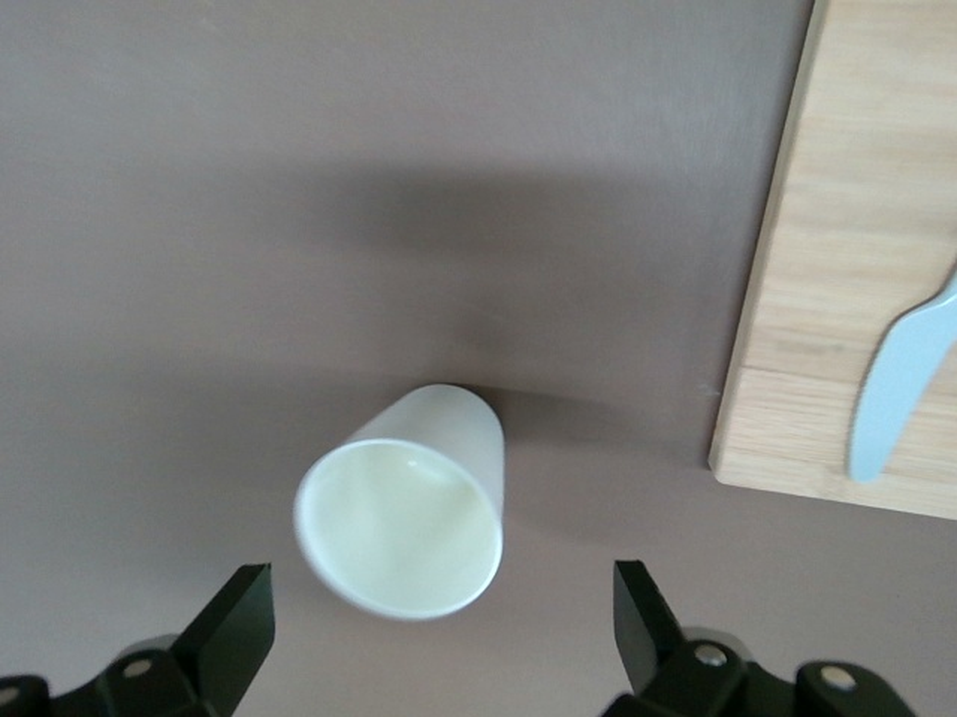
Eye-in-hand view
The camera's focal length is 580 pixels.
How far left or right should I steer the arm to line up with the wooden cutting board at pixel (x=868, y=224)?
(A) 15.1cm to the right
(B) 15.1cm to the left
A
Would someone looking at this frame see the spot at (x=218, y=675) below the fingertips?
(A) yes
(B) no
A
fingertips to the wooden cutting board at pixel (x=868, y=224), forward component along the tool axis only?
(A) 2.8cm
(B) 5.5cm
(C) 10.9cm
B
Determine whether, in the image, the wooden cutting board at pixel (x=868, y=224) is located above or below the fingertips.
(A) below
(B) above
B
